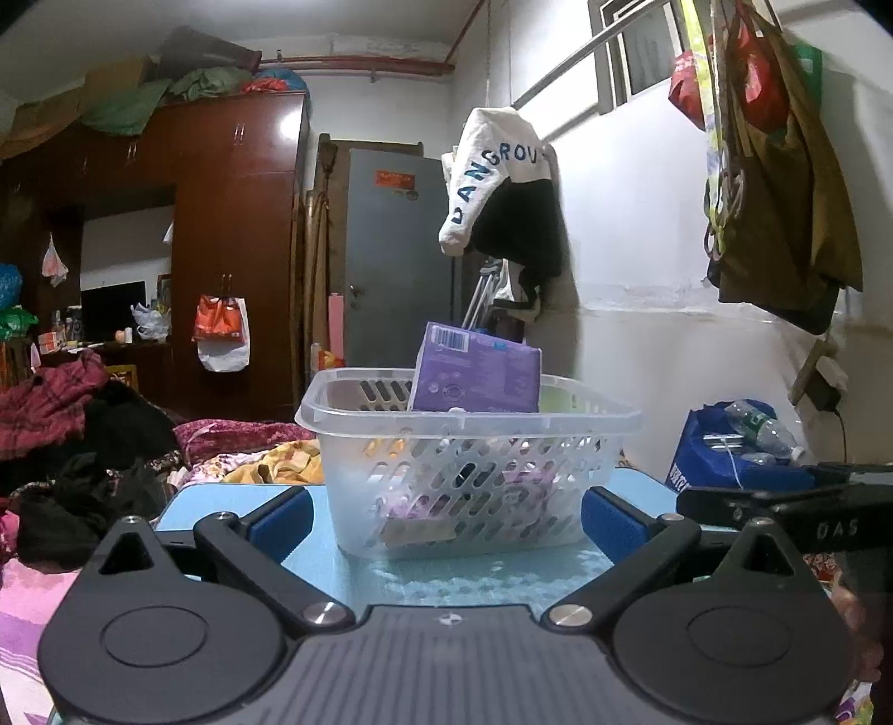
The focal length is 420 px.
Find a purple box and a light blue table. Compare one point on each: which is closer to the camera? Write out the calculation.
Purple box: at (479, 370), depth ≈ 38.3 cm
Light blue table: at (423, 580), depth ≈ 29.6 cm
Depths: 29.6 < 38.3
Closer to the camera: light blue table
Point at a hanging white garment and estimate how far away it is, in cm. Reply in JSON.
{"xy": [491, 178], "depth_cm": 121.9}
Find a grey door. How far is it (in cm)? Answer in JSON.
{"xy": [396, 251], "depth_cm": 263.6}
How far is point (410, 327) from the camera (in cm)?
278.4
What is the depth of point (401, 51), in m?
2.351
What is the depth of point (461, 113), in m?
2.370
